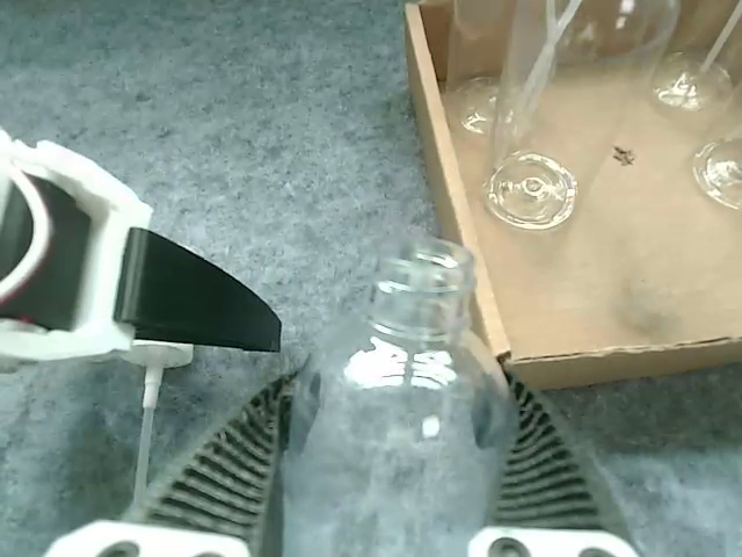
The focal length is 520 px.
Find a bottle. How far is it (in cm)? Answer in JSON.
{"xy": [402, 422], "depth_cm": 10.2}
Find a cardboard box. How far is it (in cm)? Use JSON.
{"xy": [624, 293], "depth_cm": 19.2}
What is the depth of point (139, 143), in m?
0.236
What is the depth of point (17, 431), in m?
0.179
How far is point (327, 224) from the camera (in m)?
0.212
